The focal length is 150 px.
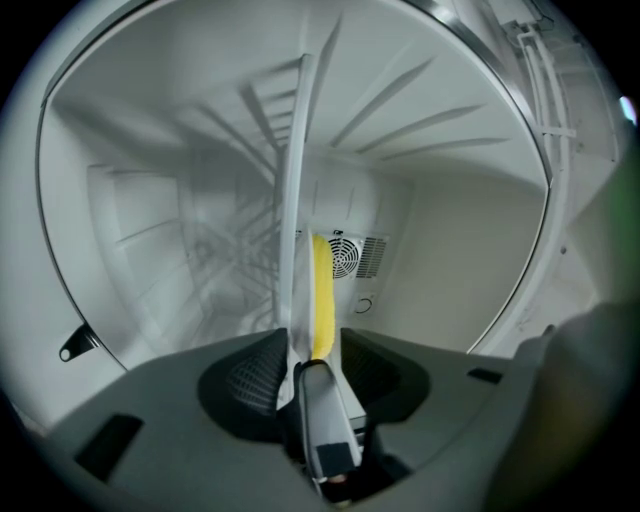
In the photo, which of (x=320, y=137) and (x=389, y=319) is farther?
(x=389, y=319)

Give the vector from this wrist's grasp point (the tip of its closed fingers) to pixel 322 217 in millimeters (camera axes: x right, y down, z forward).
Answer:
(-4, -117, 130)

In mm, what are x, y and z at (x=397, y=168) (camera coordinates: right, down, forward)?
(124, -142, 206)

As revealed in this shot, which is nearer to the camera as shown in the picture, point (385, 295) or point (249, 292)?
point (249, 292)

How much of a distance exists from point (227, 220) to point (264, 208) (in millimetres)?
64

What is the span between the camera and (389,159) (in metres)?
0.18

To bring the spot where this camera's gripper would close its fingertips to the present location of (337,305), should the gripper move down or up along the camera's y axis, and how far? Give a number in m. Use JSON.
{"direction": "down", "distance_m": 0.055}

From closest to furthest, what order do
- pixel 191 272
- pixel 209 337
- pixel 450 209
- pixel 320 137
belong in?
1. pixel 320 137
2. pixel 450 209
3. pixel 191 272
4. pixel 209 337

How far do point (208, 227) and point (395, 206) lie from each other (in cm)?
32.3

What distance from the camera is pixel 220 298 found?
27.1 centimetres

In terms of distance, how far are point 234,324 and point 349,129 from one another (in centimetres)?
37.7

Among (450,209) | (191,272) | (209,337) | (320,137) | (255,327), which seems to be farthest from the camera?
(255,327)

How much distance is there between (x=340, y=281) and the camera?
29.7cm

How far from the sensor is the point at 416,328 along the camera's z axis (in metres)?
0.23

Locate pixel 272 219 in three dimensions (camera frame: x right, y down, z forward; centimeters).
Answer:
(-7.4, -5.9, 22.6)

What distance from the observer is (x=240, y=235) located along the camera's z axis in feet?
0.75

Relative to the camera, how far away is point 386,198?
24.0 cm

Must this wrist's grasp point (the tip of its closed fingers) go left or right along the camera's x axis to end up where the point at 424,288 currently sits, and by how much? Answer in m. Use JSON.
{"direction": "right", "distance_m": 0.167}

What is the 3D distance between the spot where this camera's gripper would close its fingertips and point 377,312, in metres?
0.27

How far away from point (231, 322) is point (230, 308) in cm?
3.1

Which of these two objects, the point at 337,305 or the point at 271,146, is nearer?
the point at 271,146

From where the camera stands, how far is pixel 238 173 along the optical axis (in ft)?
0.62

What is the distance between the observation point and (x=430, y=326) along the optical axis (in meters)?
0.20

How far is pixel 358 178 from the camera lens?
0.724ft

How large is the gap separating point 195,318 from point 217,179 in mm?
238

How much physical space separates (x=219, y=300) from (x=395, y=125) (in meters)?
0.38

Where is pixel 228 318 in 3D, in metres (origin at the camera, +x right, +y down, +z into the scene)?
(-0.199, 0.135, 0.286)
